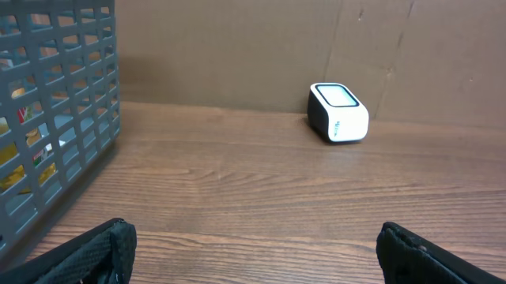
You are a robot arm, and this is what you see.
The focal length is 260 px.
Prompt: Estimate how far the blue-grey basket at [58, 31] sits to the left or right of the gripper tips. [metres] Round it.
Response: Left by 0.18m.

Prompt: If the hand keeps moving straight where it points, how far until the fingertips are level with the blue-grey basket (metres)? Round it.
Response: 0.19m.

